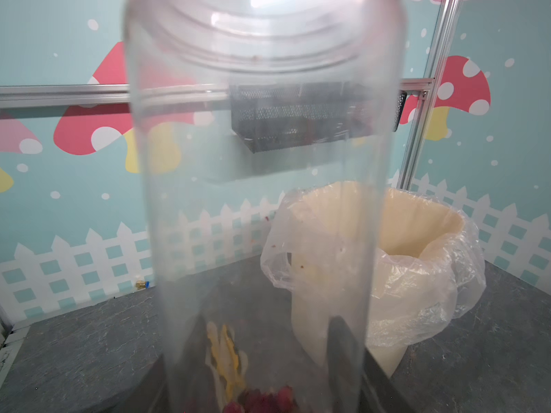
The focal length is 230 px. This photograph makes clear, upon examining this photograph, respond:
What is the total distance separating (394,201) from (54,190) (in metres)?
0.649

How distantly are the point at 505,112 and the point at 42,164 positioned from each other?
42.22 inches

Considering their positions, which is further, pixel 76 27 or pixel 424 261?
pixel 76 27

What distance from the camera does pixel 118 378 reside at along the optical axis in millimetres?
390

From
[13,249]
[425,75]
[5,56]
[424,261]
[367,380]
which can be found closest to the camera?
[367,380]

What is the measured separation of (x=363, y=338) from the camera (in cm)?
28.1

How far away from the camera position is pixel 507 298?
57.4 centimetres

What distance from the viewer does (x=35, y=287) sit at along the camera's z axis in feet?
1.581

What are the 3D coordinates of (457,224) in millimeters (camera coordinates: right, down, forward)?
(266, 24, 351)

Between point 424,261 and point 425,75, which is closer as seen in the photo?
point 424,261

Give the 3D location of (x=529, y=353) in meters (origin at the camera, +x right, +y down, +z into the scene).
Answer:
(0.472, 0.258, 0.458)

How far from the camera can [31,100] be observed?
0.354 metres

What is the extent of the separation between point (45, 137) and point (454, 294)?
0.654 metres

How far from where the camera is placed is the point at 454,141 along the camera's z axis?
2.450ft

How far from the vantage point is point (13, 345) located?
1.452 ft

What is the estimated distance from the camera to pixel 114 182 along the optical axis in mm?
478

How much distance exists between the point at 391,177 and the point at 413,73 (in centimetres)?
32.6
